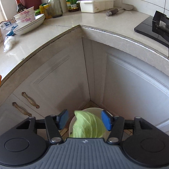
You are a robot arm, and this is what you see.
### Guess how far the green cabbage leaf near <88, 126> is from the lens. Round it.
0.13 meters

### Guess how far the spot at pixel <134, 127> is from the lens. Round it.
0.07 meters

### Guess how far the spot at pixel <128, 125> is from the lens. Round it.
0.08 meters

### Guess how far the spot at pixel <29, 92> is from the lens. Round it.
0.35 meters

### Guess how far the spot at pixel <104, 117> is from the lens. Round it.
0.11 meters

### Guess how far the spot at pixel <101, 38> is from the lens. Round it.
0.29 meters

